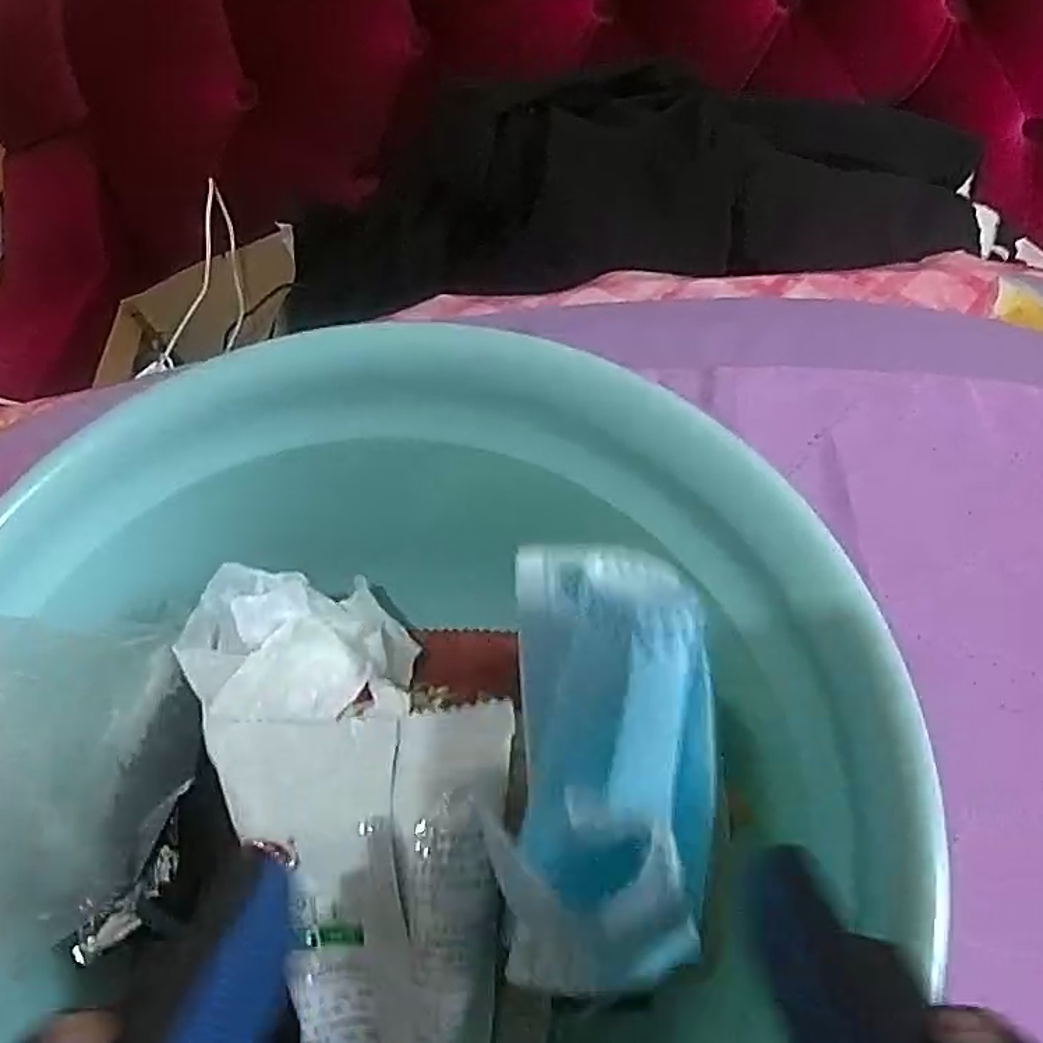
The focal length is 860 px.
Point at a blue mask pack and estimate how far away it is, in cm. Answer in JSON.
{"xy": [600, 880], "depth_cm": 15.6}
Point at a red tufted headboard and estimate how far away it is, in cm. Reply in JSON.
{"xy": [260, 31], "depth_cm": 66.8}
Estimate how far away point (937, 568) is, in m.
0.247
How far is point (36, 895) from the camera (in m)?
0.229
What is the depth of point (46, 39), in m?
0.651
